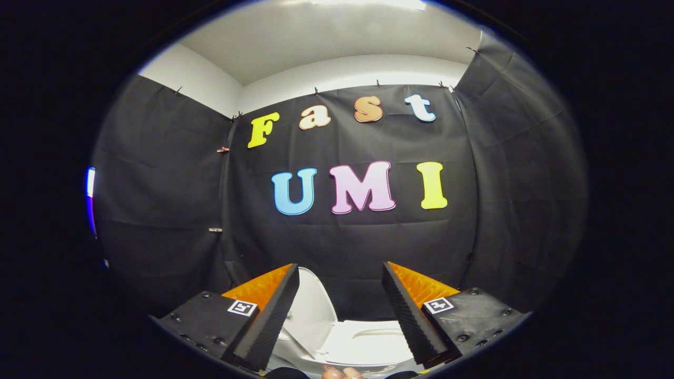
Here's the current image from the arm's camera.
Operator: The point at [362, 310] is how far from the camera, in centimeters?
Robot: 85.8 cm
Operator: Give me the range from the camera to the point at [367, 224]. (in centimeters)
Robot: 93.2 cm
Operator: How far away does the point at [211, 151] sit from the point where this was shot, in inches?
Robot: 44.6 in
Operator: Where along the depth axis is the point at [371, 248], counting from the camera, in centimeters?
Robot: 90.6 cm
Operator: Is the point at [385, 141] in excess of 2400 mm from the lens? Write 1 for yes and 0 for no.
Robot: 0
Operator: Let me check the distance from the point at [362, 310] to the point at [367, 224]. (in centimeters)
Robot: 65.6 cm
